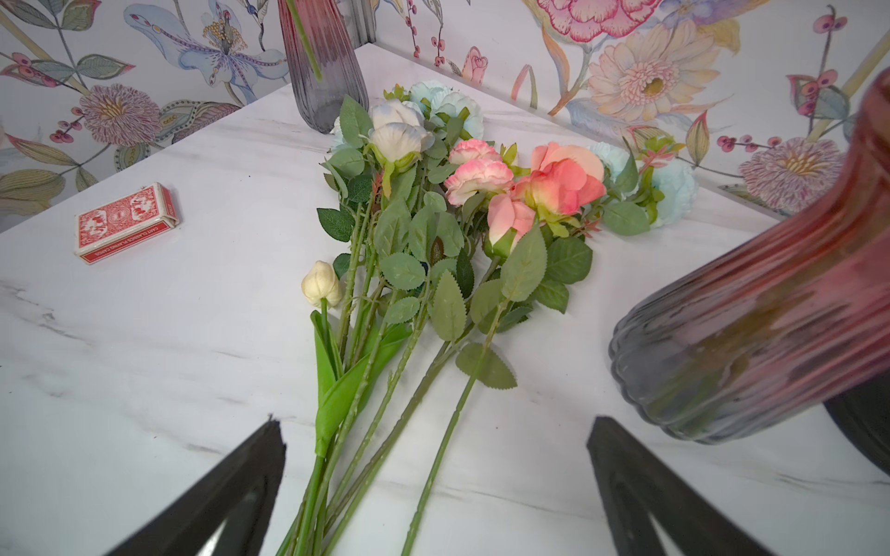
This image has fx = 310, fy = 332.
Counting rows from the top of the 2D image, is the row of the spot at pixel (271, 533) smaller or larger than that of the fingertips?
The row number is larger for the spot at pixel (271, 533).
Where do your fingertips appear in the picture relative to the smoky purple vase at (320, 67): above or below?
In the picture, the fingertips are below the smoky purple vase at (320, 67).
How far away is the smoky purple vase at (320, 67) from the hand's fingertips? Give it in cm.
I estimate 43.9 cm.
